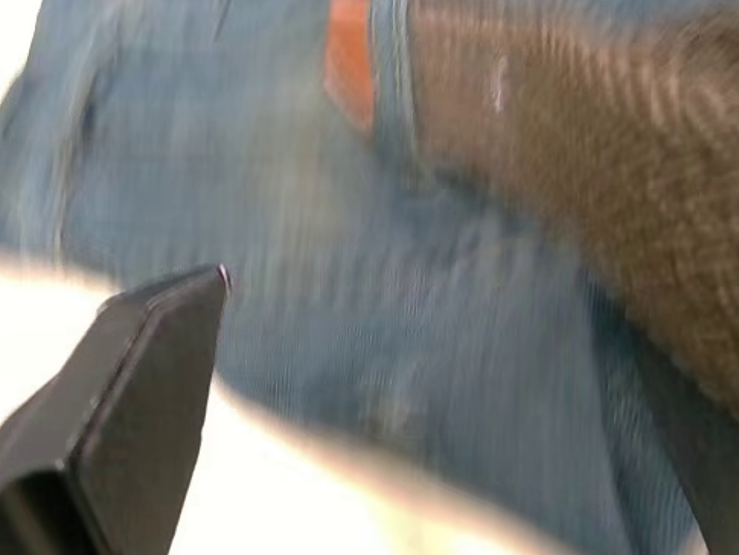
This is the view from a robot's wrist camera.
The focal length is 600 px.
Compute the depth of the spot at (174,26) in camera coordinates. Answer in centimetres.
25.4 cm.
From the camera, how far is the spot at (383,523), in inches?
5.8 in.
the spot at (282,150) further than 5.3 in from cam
Yes.
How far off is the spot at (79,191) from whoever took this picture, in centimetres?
25.5 cm.
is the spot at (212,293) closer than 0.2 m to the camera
Yes.
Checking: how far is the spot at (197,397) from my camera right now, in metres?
0.087 m.
